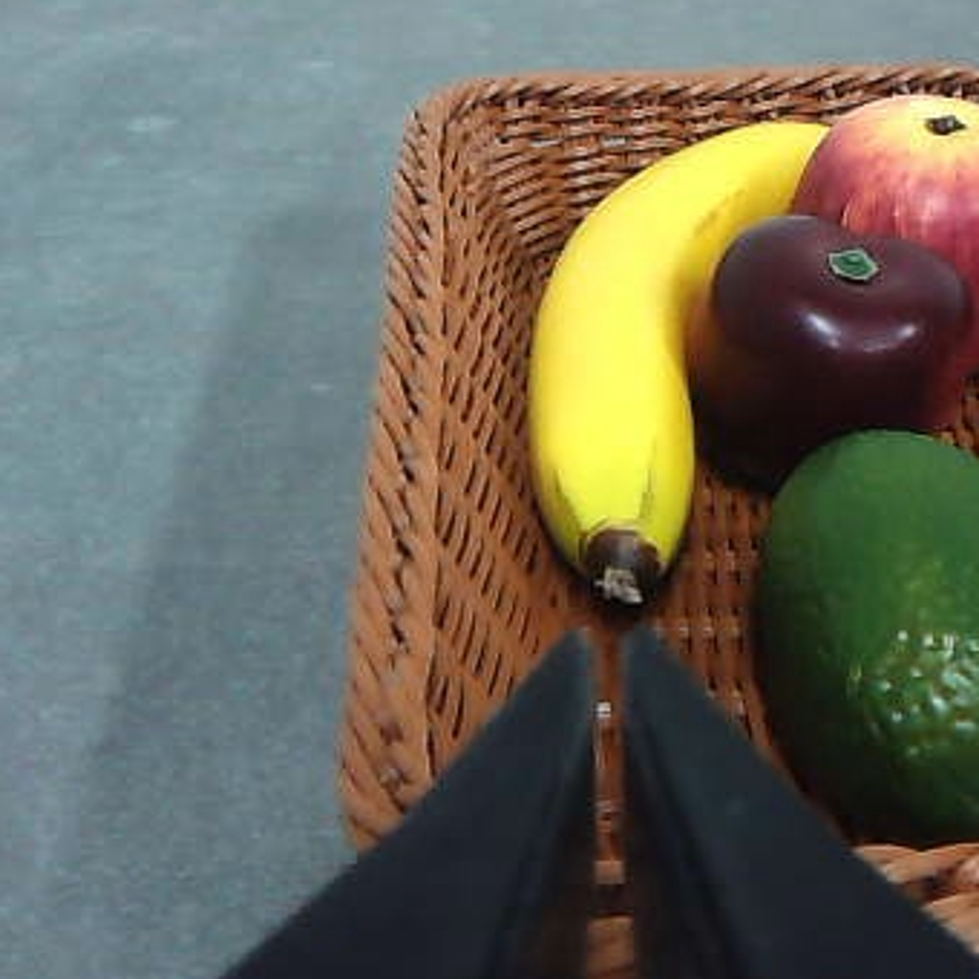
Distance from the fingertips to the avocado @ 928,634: 106 mm.
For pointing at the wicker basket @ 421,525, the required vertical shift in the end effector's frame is down.
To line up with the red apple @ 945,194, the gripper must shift right.
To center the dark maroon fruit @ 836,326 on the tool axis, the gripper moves 47 mm right and 20 mm down.
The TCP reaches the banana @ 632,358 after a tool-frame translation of 4 mm right, 30 mm down and 164 mm forward.
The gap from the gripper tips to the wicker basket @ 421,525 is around 105 mm.
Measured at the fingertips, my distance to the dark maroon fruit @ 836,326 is 164 mm.
